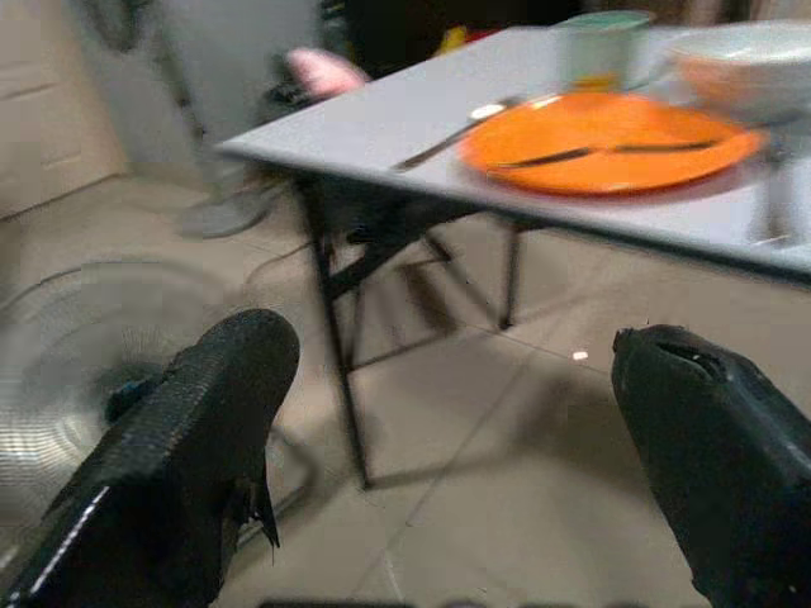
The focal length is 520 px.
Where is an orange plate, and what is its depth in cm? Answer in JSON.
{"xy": [607, 141], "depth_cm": 45.7}
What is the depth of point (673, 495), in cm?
7.6
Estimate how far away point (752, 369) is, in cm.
7.2
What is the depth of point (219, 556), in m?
0.072
